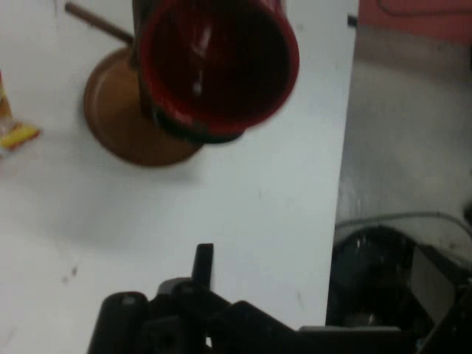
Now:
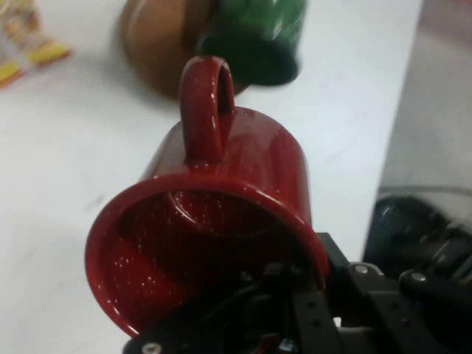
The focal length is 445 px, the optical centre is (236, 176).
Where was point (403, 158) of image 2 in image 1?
[370, 190]
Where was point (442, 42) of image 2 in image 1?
[391, 79]
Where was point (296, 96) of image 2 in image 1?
[250, 149]
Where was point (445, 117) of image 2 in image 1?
[403, 147]
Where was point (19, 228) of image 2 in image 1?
[1, 302]
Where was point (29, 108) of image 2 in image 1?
[4, 187]
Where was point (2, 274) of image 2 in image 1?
out of view
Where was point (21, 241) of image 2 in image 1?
[3, 314]
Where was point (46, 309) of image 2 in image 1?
out of view
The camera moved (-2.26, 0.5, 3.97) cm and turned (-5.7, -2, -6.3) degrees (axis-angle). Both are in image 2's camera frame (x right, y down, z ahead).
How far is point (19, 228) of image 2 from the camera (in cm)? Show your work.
Same point in image 1: (1, 302)
Lens distortion: small
With the camera's turn undone = (1, 302) rotated by (5.7, 2, 6.3) degrees = (15, 229)
Parallax in x = 15 - 19 = -4 px, too small to triangulate
Estimated depth ≈ 42.0 cm
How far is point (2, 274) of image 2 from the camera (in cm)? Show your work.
Same point in image 1: out of view, so can't triangulate
Estimated depth ≈ 41.3 cm
